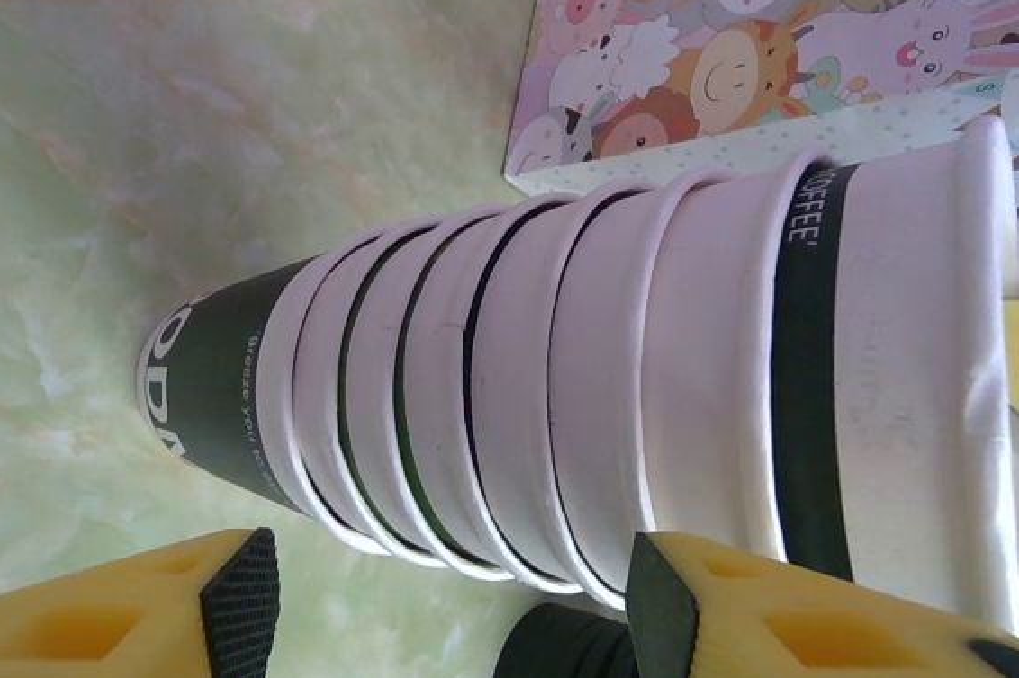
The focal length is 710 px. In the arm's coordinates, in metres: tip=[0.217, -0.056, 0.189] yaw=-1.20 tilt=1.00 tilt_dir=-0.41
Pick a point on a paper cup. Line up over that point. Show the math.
Paper cup: at (600, 308)
Going straight down, the gripper lands at: (21, 442)
Gap right in the image ≈ 0.030 m
Gap up in the image ≈ 0.030 m
Image right, in the arm's axes = (cos(yaw), sin(yaw)) = (cos(-1.20), sin(-1.20)) = (0.362, -0.932)
Image up, in the arm's axes = (-sin(yaw), cos(yaw)) = (0.932, 0.362)
Move = gap right × image right + gap up × image up = 0.030 × (0.362, -0.932) + 0.030 × (0.932, 0.362) = (0.039, -0.017) m
New position = tip + move = (0.217, -0.056) + (0.039, -0.017) = (0.256, -0.073) m
Length of the move = √(0.039² + (-0.017)²) = 0.043 m
Lined up to begin with (within 0.02 m)? 0.043 ≥ 0.02, so no
